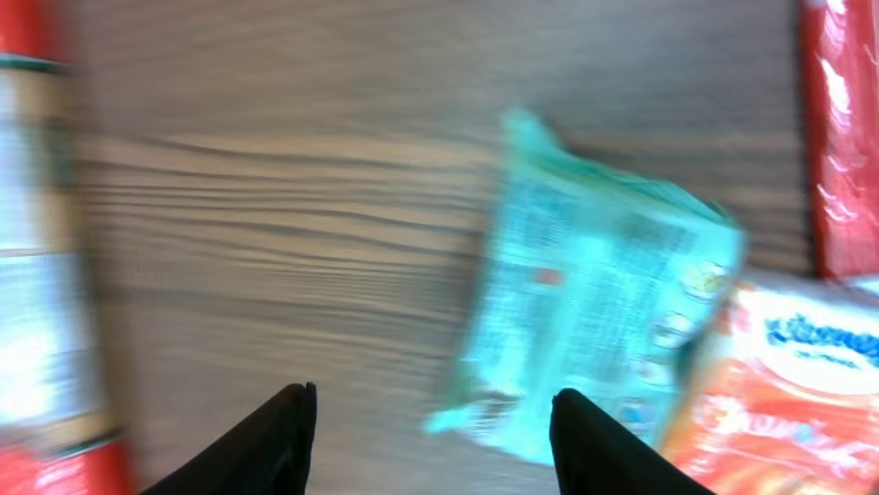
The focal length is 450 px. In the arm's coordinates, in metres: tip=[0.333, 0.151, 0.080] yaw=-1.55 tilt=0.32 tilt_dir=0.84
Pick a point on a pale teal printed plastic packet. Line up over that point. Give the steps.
Pale teal printed plastic packet: at (614, 253)
Going straight down, the gripper lands at: (480, 306)
Gap right in the picture ≈ 0.042 m
Gap up in the picture ≈ 0.022 m
Picture right, in the arm's axes = (cos(yaw), sin(yaw)) = (cos(-1.55), sin(-1.55)) = (0.021, -1.000)
Picture up, in the arm's axes = (-sin(yaw), cos(yaw)) = (1.000, 0.021)
Move = gap right × picture right + gap up × picture up = 0.042 × (0.021, -1.000) + 0.022 × (1.000, 0.021) = (0.023, -0.042) m
New position = tip + move = (0.333, 0.151) + (0.023, -0.042) = (0.356, 0.109) m
Distance to move = √(0.023² + (-0.042)²) = 0.048 m
Lined up to begin with (within 0.02 m)? 0.048 ≥ 0.02, so no
